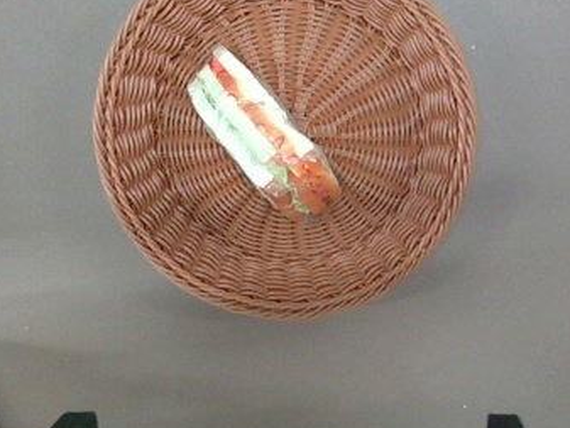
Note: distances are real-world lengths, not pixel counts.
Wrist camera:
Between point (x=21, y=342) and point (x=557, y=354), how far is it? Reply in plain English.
I'd say 495 millimeters.
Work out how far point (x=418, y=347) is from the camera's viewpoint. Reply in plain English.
Somewhere near 598 millimeters.
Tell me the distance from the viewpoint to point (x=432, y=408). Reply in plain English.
Maybe 611 millimeters.
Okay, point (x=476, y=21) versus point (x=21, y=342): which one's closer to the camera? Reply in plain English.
Point (x=476, y=21) is closest.
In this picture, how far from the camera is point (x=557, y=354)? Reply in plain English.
Somewhere near 590 millimeters.
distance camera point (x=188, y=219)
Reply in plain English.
Roughly 566 millimeters.
